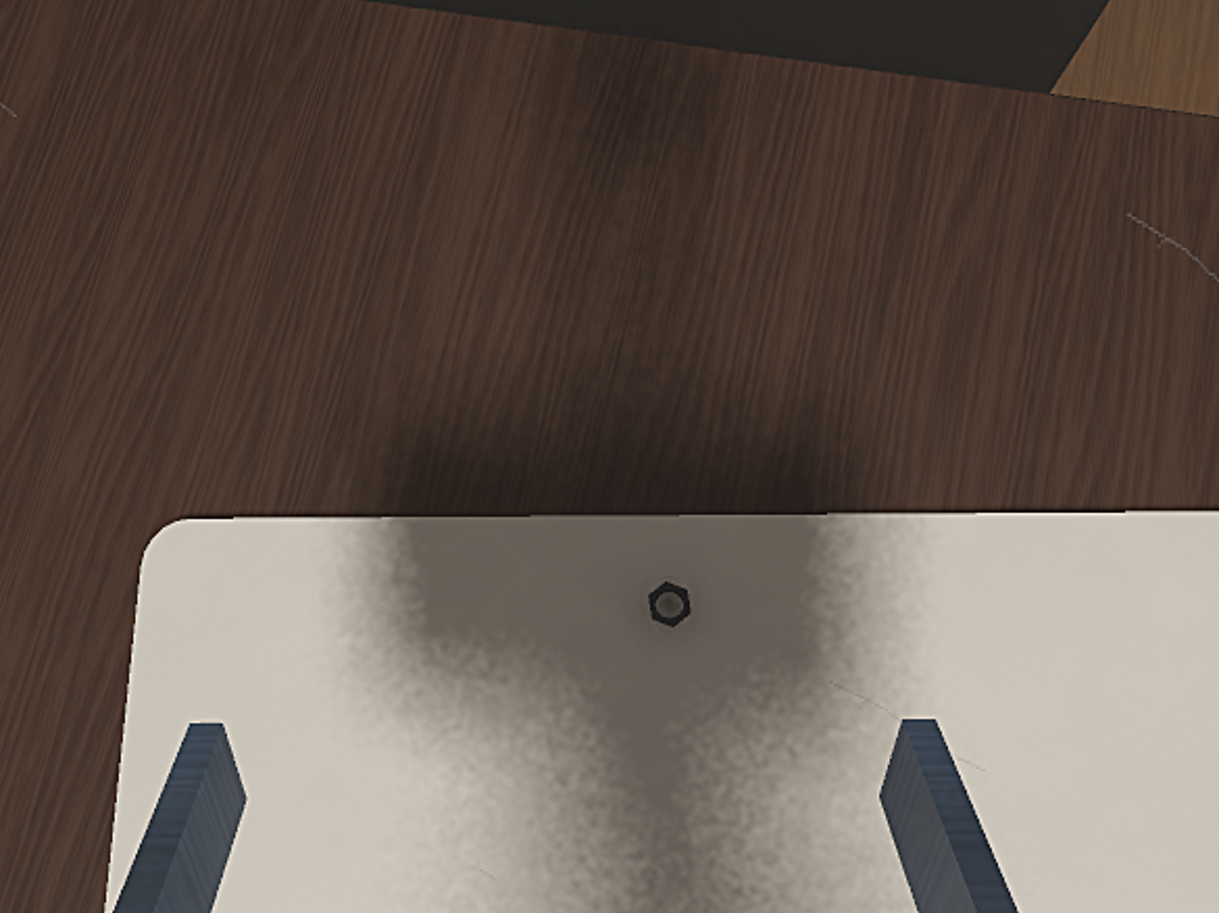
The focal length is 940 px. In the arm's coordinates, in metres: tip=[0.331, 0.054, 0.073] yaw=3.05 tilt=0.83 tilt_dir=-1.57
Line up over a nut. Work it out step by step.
Nut: at (669, 588)
Going straight down, the gripper lands at: (608, 725)
Gap right in the picture: about 0.016 m
Gap up in the picture: about 0.033 m
Picture right, in the arm's axes = (cos(yaw), sin(yaw)) = (cos(3.05), sin(3.05)) = (-0.996, 0.091)
Picture up, in the arm's axes = (-sin(yaw), cos(yaw)) = (-0.091, -0.996)
Move = gap right * picture right + gap up * picture up = 0.016 * (-0.996, 0.091) + 0.033 * (-0.091, -0.996) = (-0.019, -0.031) m
Goal = tip + move = (0.331, 0.054) + (-0.019, -0.031) = (0.312, 0.023) m
Distance to move = sqrt((-0.019)^2 + (-0.031)^2) = 0.036 m
Lined up already (within 0.02 m)? 0.036 >= 0.02, so no
